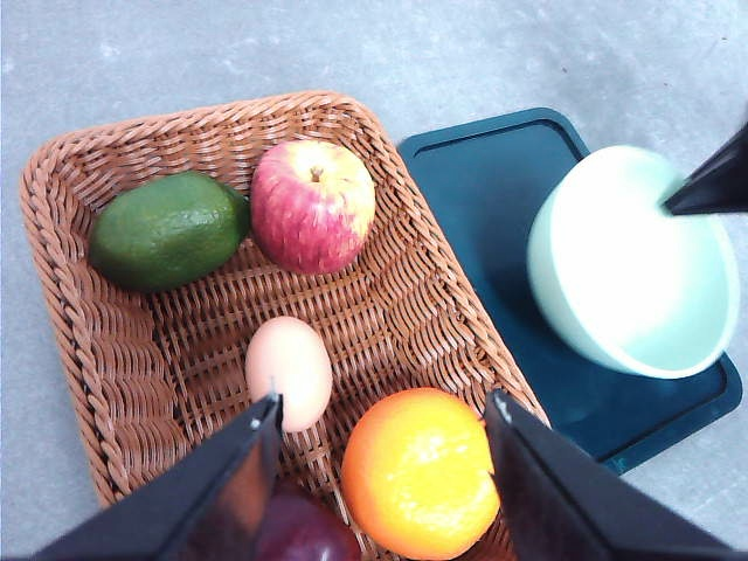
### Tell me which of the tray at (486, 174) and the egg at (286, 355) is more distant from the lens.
The tray, it's more distant.

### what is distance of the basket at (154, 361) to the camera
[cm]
Roughly 28.4 cm.

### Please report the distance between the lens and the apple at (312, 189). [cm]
The camera is 27.8 cm from the apple at (312, 189).

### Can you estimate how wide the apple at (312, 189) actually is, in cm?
Roughly 6.7 cm.

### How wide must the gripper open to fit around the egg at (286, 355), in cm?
Maybe 4.3 cm.

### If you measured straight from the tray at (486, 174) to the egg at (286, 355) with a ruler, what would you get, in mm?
Somewhere around 230 mm.

